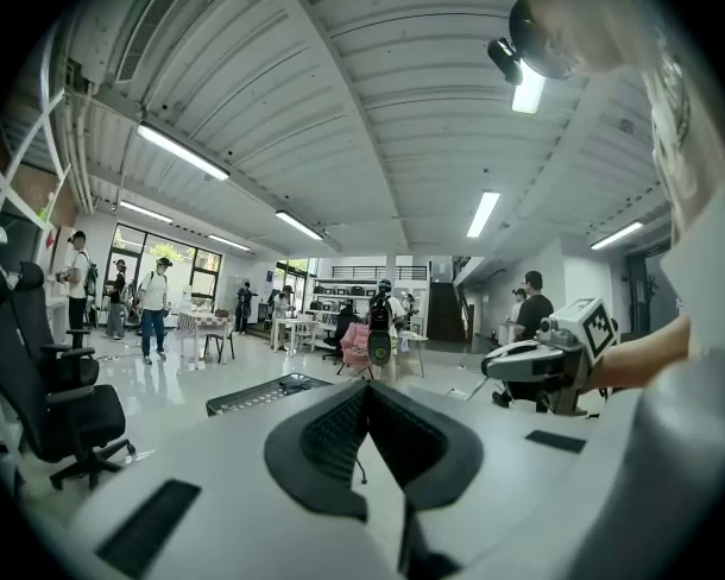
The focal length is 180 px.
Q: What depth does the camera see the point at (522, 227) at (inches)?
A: around 102.8 inches
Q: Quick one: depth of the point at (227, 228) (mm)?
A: around 3673 millimeters
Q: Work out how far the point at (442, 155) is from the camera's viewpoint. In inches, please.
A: around 65.9 inches
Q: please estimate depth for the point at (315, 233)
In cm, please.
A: around 346.2 centimeters
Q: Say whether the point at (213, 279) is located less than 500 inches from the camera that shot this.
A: yes
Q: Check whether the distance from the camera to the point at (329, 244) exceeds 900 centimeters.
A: no
